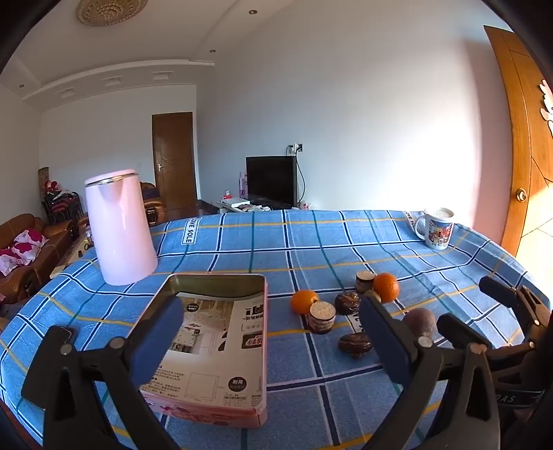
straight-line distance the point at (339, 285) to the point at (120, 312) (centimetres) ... 36.7
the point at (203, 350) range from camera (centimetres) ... 21.6
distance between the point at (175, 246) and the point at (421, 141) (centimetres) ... 136.3
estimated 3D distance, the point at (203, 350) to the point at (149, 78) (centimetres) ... 444.5
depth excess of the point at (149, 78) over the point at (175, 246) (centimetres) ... 212.6
